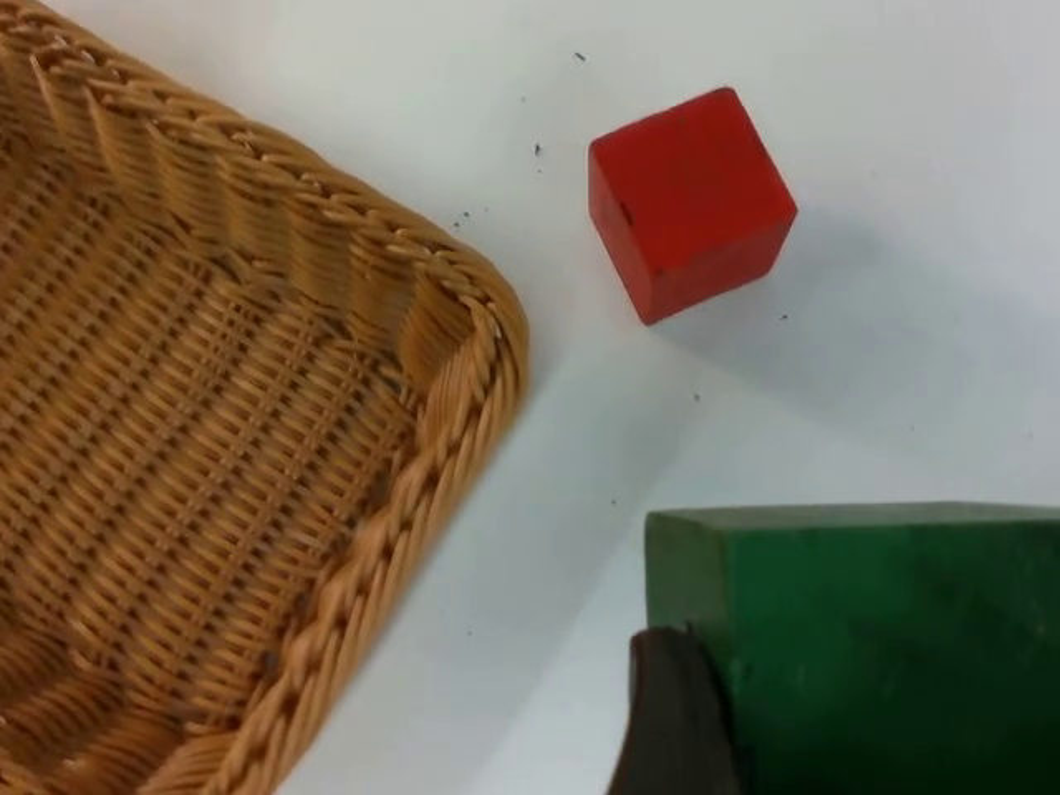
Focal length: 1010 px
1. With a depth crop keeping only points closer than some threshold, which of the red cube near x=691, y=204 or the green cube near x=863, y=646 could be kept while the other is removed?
the green cube
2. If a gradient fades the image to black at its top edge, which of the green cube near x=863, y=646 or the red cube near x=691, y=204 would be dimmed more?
the red cube
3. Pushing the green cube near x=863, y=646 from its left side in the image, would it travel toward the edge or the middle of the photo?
the edge
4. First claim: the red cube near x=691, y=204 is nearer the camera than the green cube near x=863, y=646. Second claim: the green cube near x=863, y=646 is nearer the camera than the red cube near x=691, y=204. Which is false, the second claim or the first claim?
the first claim
